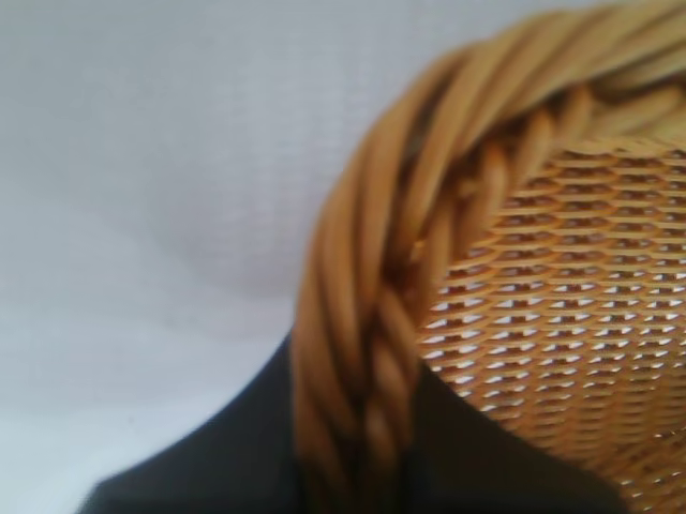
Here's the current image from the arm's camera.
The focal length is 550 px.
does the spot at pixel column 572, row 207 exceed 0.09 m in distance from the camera Yes.
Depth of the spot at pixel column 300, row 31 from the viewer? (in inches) 7.5 in.
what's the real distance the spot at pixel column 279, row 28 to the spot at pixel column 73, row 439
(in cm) 17.4 cm.
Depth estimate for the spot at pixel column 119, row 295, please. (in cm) 20.3 cm.
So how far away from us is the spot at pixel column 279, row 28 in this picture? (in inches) 7.4 in.
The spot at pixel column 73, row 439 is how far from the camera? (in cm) 21.8 cm.
